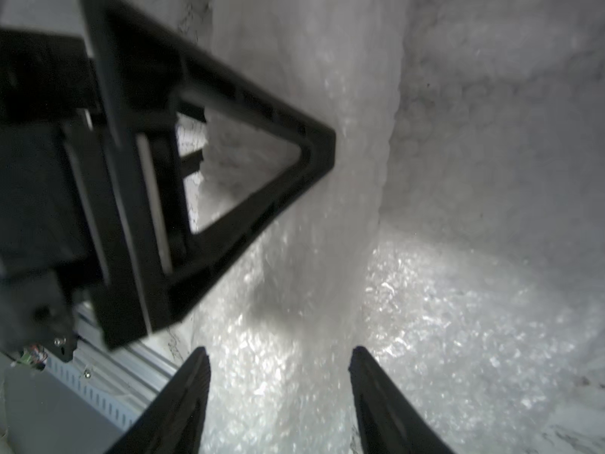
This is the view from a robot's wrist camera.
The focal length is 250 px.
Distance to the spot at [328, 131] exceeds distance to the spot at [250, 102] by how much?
~2.4cm
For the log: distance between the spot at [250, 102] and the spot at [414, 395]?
~20.5cm
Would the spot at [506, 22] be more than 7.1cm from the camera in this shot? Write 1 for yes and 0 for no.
1
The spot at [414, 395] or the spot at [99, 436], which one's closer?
The spot at [414, 395]
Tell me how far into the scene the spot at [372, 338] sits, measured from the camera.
~18.8cm
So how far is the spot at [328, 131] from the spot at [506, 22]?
~12.1cm
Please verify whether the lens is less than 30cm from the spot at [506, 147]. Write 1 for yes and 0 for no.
1
